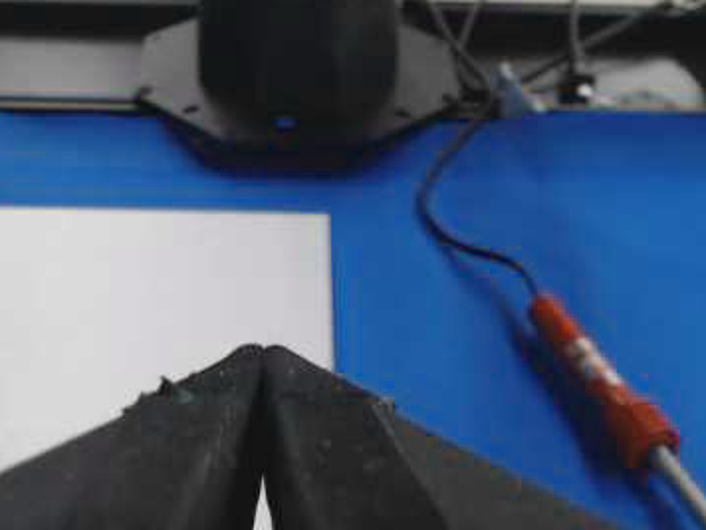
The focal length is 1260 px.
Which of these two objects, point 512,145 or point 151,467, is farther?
point 512,145

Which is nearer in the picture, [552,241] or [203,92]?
[552,241]

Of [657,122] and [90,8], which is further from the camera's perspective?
[90,8]

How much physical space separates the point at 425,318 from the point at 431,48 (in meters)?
0.256

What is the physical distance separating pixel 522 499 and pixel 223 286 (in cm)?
50.3

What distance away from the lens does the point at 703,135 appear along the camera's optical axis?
2.417 ft

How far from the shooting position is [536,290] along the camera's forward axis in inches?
22.88

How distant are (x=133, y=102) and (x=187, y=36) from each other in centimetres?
7.1

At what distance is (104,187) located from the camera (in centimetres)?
66.8

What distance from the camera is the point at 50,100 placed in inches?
29.27

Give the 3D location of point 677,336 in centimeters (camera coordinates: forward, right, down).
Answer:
(58.0, 14.5, 3.2)

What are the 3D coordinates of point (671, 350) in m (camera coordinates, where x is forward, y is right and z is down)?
(0.571, 0.140, 0.038)

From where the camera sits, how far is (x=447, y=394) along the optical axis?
0.533 meters

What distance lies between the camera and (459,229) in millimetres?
653

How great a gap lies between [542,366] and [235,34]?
262 mm

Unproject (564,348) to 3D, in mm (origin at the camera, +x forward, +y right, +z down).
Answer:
(537, 88, 35)

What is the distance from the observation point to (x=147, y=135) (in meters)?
0.723

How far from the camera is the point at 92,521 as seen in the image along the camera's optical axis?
8.2cm

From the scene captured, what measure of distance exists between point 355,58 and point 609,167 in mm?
155

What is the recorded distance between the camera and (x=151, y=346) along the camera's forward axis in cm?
54.5

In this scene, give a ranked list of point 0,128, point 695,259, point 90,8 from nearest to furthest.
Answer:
point 695,259
point 0,128
point 90,8

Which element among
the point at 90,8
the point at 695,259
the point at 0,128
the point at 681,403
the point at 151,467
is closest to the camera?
the point at 151,467

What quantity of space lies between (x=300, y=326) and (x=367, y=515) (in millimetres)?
478
